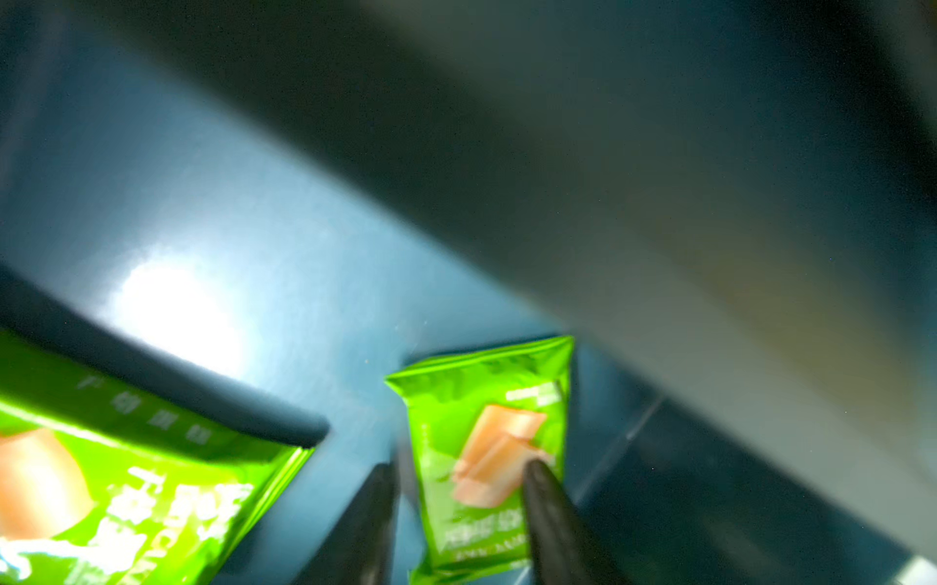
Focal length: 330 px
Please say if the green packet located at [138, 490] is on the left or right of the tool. left
